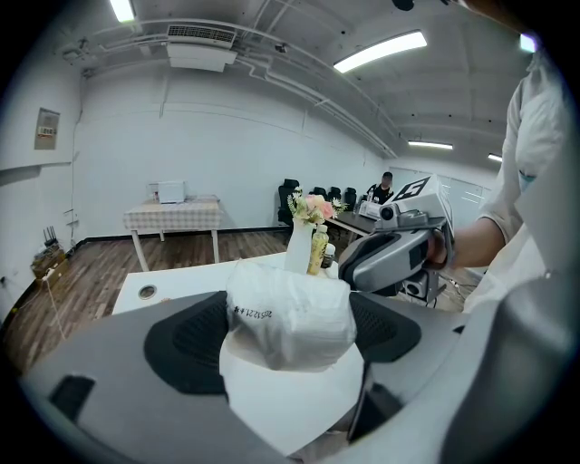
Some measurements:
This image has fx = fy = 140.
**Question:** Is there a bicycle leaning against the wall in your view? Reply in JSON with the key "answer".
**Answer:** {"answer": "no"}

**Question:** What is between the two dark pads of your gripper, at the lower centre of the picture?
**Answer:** It is a white, soft-looking package in plastic wrapping with dark printing on it.

**Question:** What distance separates pixel (299, 105) from the camera in feet? Leave out the unit.
**Answer:** 7.4

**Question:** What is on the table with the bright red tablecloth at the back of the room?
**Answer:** The cloth on that table is a pale checked one, not bright red, and a white box-like object sits on it.

**Question:** I need to know which of the tissue pack at (291, 312) and pixel (217, 221) is farther from the camera.
**Answer:** pixel (217, 221)

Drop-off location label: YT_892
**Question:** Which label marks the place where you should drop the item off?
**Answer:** YT_892

